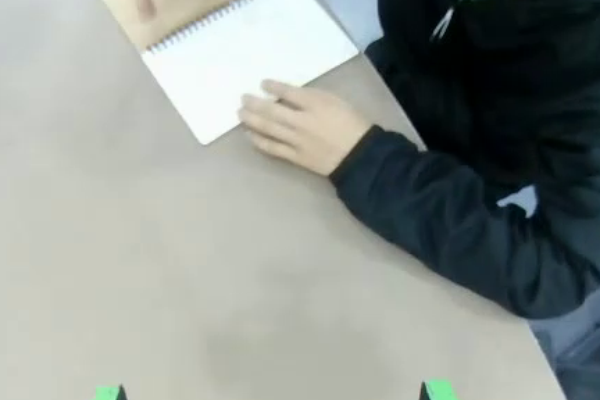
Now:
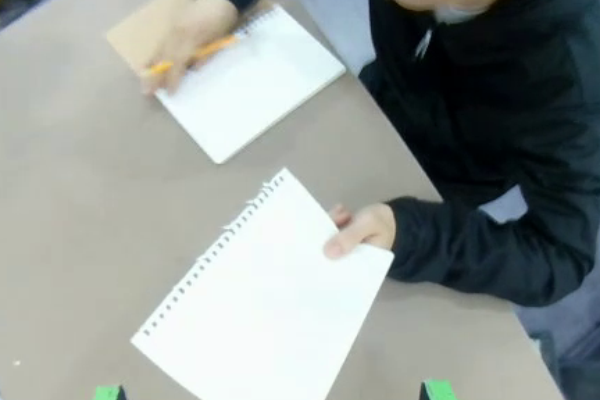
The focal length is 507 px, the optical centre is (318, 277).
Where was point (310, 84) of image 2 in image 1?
[311, 59]
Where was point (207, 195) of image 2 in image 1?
[191, 180]
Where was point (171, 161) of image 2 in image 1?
[152, 142]
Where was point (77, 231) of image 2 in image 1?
[46, 217]
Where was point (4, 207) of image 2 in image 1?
out of view
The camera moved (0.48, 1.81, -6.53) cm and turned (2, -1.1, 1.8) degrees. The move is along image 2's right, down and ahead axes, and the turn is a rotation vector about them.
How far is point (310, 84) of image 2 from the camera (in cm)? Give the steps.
Same point in image 1: (311, 59)
Lens distortion: too large to triangulate
Depth ≈ 61.4 cm
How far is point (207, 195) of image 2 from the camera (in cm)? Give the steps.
Same point in image 1: (191, 180)
Lens distortion: small
Without the rotation = (191, 180) rotated by (-2, 1.1, -1.8) degrees = (199, 202)
Shift in x = 199 - 207 = -8 px, too small to triangulate
Depth ≈ 58.6 cm
